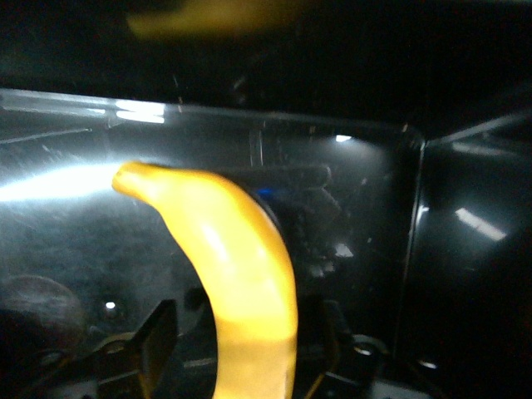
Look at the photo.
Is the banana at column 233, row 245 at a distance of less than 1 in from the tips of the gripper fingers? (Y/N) N
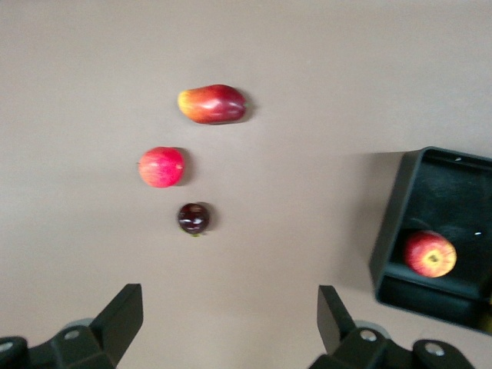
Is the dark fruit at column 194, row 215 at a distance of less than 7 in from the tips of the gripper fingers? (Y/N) N
